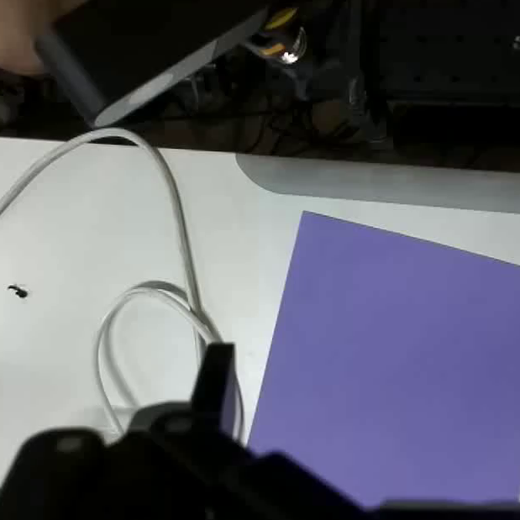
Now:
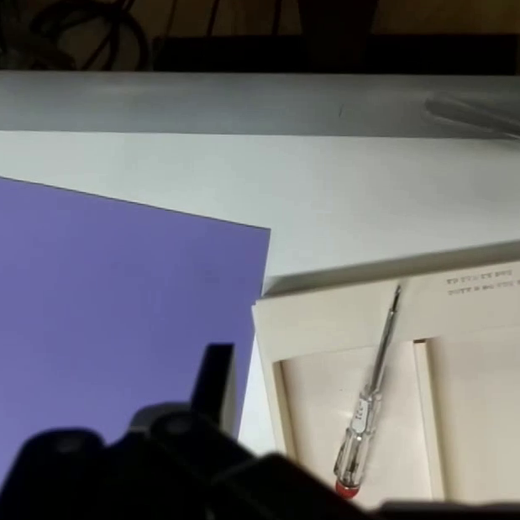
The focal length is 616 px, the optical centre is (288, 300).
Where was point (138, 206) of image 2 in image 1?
[494, 260]
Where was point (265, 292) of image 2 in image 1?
out of view
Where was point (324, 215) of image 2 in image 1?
out of view
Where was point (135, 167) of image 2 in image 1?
[496, 235]
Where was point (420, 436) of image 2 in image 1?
out of view
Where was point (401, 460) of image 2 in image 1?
out of view
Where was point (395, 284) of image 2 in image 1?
out of view
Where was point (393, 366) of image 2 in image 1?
out of view
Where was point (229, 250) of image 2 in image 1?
out of view
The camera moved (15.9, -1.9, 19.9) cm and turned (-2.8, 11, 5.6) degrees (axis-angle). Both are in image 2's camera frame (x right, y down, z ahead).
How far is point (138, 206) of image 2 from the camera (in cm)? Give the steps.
Same point in image 1: (494, 260)
Lens distortion: small
Without the rotation = (494, 260) rotated by (2.8, -11, -5.6) degrees = (364, 218)
Parallax in x = 364 − 138 = 226 px
Pixels from centre = 364 − 288 = 76 px
Depth = (focal length × move right − pixels from centre × move ahead) / parallax = (616 × 15.9 − 76 × 19.9) / 226 = (9794.4 − 1512.4) / 226 = 8282 / 226 = 36.6 cm
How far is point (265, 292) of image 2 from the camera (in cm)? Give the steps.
Same point in image 1: out of view, so can't triangulate
Depth by eye ≈ 37.1 cm
